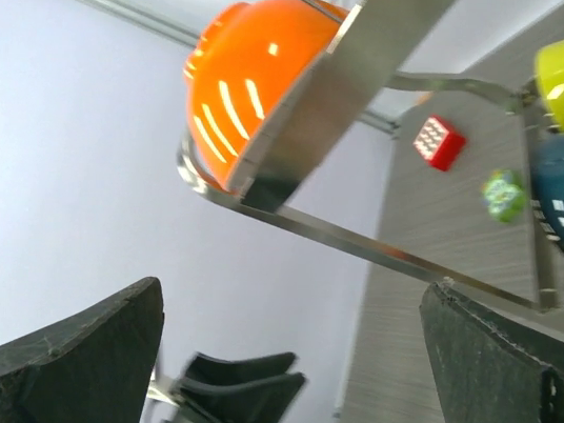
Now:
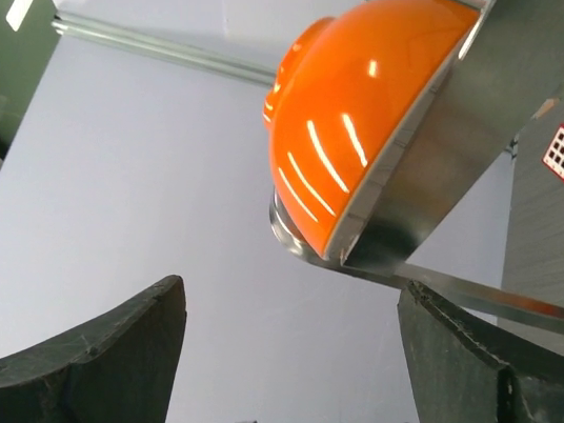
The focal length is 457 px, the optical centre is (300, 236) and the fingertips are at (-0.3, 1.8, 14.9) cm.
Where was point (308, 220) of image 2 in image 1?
[218, 161]
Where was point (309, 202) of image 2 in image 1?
[219, 146]
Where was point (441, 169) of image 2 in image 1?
[312, 132]
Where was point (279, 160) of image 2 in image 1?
[196, 110]
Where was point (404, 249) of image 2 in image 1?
[283, 193]
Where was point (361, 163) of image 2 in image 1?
[259, 118]
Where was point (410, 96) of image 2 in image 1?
[293, 77]
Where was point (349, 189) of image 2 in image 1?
[249, 138]
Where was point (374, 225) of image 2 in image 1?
[262, 170]
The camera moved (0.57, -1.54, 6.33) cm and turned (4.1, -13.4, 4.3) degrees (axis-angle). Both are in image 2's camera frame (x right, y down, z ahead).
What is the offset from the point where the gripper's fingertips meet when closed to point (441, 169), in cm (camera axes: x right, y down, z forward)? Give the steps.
In image 1: (312, 132)
Lens distortion: small
Without the rotation = (312, 132) rotated by (-4.1, 13.4, -4.3) degrees = (414, 159)
Disparity in x = 414 - 441 = -27 px
Pixels from centre = 414 - 300 = 114 px
Depth = (focal length * move right - pixels from centre * move ahead) / disparity = (457 * 0.57 - 114 * 6.33) / (-27) = (260.49 - 721.62) / (-27) = -461.13 / (-27) = 17.1 cm
Right of the camera = (x - centre x) * depth / focal length = (441 - 300) * 17.1 / 457 = 5.3 cm
Down from the camera = (y - centre y) * depth / focal length = (169 - 236) * 17.1 / 457 = -2.5 cm
From the fingertips = (right, down, depth) - fingertips = (5.3, -2.5, 17.1) - (-0.3, 1.8, 14.9) = (5.6, -4.3, 2.2) cm
Would closing now pinch that exact spot? no
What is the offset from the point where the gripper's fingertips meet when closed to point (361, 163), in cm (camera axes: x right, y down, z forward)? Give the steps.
In image 1: (259, 118)
Lens distortion: small, but there's too little parallax to triangulate reliably
Depth: about 14.4 cm
Right of the camera = (x - centre x) * depth / focal length = (361 - 300) * 14.4 / 457 = 1.9 cm
Down from the camera = (y - centre y) * depth / focal length = (163 - 236) * 14.4 / 457 = -2.3 cm
From the fingertips = (right, down, depth) - fingertips = (1.9, -2.3, 14.4) - (-0.3, 1.8, 14.9) = (2.2, -4.1, -0.5) cm
Would closing now pinch that exact spot? no
